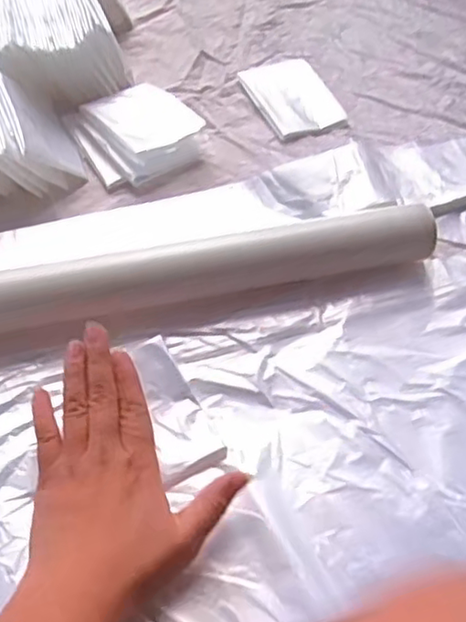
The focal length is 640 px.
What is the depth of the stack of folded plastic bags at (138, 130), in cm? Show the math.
Edges: (96, 172), (201, 117)
Real span ≈ 9.5 cm
Span in pixels = √((201 - 96)² + (172 - 117)²) = 119 px
Distance = focal length × real span / span in pixels = 640 × 9.5 / 119 = 51.1 cm
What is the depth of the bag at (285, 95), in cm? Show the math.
Edges: (238, 73), (346, 121)
Real span ≈ 10.1 cm
Span in pixels = √((346 - 238)² + (121 - 73)²) = 118 px
Distance = focal length × real span / span in pixels = 640 × 10.1 / 118 = 54.8 cm
